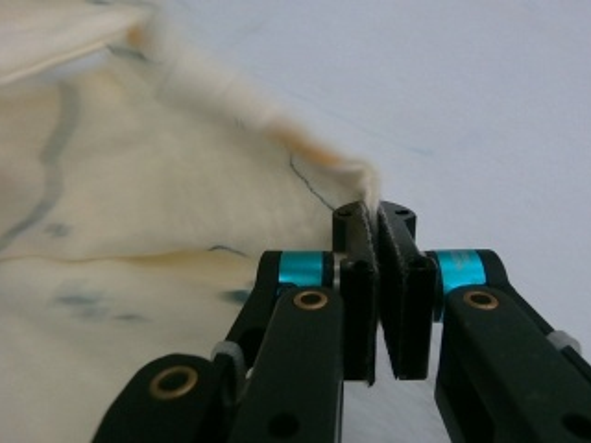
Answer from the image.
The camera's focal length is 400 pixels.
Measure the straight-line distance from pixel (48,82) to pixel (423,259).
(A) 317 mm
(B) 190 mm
(B)
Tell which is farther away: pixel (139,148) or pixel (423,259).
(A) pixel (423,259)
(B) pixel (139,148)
(B)
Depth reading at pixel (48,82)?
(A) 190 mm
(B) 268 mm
(A)
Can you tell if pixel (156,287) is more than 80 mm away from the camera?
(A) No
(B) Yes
(B)
